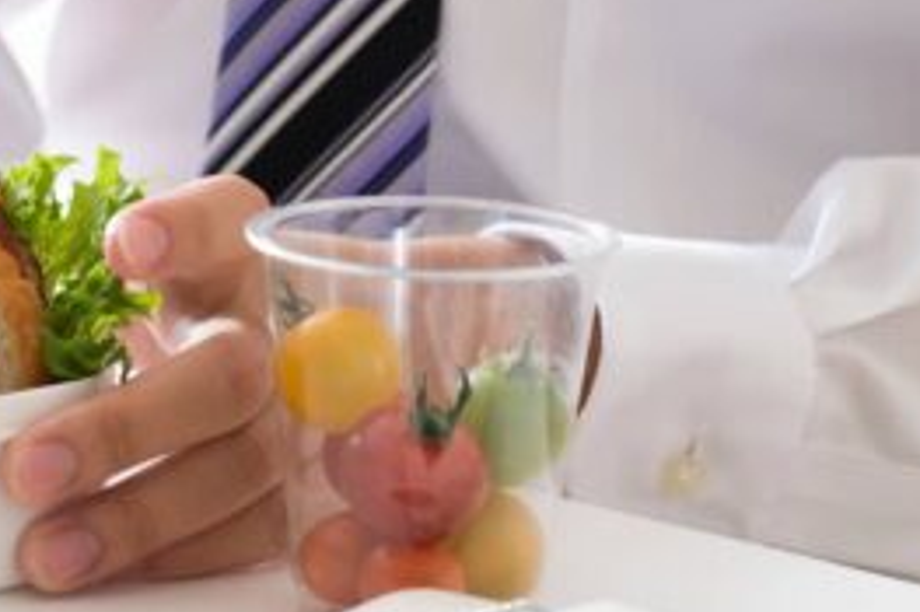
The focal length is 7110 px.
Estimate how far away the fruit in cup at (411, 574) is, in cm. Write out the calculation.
Edge pixels: (357, 578), (464, 571)
True size ≈ 2.2 cm
Apparent size = sqrt((464 - 357)^2 + (578 - 571)^2) = 107 px
Depth = focal length * true size / apparent size = 7110 * 2.2 / 107 = 146.2 cm
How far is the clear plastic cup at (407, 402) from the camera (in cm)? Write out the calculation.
Edge pixels: (428, 198), (428, 589)
True size ≈ 7.8 cm
Apparent size = 589 - 198 = 391 px
Depth = focal length * true size / apparent size = 7110 * 7.8 / 391 = 141.8 cm
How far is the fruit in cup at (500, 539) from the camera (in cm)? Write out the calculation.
Edge pixels: (500, 491), (500, 601)
True size ≈ 2.2 cm
Apparent size = 601 - 491 = 110 px
Depth = focal length * true size / apparent size = 7110 * 2.2 / 110 = 142.2 cm
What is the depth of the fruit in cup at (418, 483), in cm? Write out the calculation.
Edge pixels: (327, 475), (491, 475)
True size ≈ 3.3 cm
Apparent size = 491 - 327 = 164 px
Depth = focal length * true size / apparent size = 7110 * 3.3 / 164 = 143.1 cm
